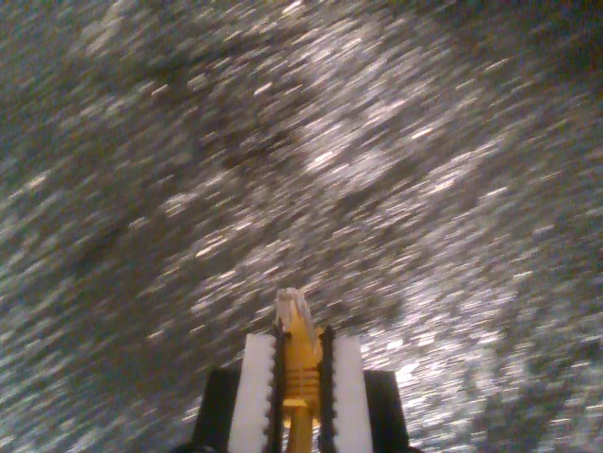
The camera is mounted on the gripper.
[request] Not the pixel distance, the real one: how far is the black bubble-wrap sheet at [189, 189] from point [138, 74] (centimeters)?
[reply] 4.2
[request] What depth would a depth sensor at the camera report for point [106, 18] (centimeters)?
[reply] 18.9
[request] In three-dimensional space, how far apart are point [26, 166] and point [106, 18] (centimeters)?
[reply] 5.7
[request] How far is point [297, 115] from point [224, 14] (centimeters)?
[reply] 4.0
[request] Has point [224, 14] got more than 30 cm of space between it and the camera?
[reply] Nope
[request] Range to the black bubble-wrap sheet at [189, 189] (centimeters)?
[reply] 20.4
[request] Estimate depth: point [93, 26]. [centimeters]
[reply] 18.9
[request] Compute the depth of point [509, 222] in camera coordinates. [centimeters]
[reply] 21.4
